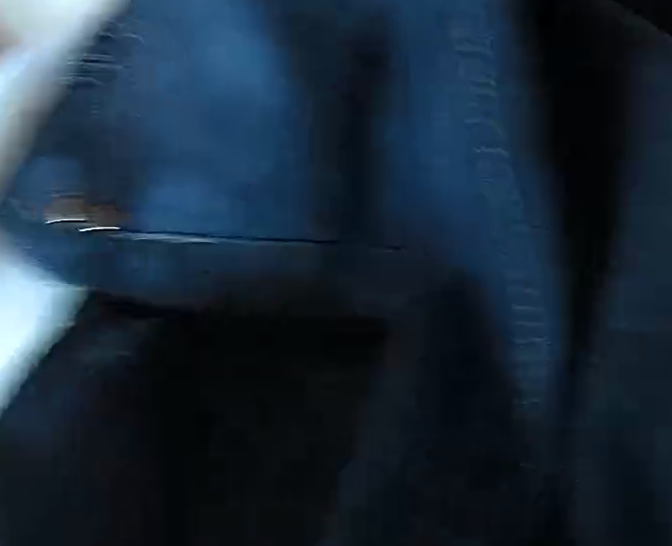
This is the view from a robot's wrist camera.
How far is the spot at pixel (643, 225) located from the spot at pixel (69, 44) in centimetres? 49.8 cm.
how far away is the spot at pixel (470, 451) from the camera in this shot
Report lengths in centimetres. 11.7 cm.
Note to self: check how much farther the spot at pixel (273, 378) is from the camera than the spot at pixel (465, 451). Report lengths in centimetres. 5.0 cm.
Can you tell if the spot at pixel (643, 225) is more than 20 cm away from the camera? No.
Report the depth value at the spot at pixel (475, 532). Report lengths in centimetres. 11.0 cm.
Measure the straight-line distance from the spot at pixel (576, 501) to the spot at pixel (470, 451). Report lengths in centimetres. 2.4 cm.
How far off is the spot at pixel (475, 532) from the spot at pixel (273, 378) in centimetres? 7.6 cm.
